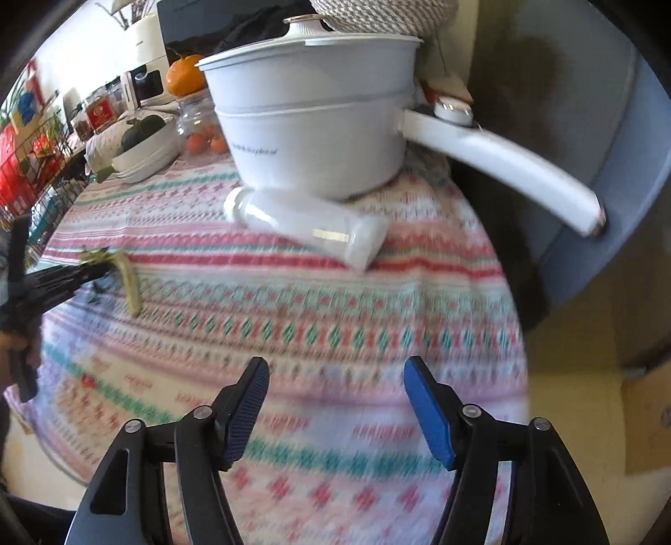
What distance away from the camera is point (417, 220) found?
0.781 feet

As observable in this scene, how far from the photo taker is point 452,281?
204 mm

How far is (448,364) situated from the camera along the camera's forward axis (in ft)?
0.55

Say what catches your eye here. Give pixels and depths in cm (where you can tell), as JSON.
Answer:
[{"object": "wire rack", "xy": [33, 167]}, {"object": "empty clear plastic bottle", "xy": [302, 221]}, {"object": "long handle", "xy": [503, 167], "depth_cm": 15.9}, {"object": "big white pot", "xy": [315, 125], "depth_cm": 17.5}, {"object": "cardboard box", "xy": [646, 419]}]

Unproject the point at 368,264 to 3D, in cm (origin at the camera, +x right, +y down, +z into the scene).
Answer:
(2.5, -2.4, 20.2)

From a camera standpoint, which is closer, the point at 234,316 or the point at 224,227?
the point at 234,316

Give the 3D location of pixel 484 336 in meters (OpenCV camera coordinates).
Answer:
(0.115, 0.033, 0.178)

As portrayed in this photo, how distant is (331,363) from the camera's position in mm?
177

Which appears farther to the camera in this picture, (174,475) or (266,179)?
(266,179)

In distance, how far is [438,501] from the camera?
114mm

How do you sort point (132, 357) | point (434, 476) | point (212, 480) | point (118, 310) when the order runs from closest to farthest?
point (212, 480) → point (434, 476) → point (132, 357) → point (118, 310)

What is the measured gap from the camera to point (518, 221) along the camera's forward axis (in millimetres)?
294

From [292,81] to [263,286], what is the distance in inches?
6.66

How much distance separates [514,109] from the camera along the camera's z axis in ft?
0.84

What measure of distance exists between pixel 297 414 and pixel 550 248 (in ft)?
1.03

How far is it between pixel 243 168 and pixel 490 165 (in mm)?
241

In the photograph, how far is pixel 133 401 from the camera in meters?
0.16

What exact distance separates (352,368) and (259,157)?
0.659 ft
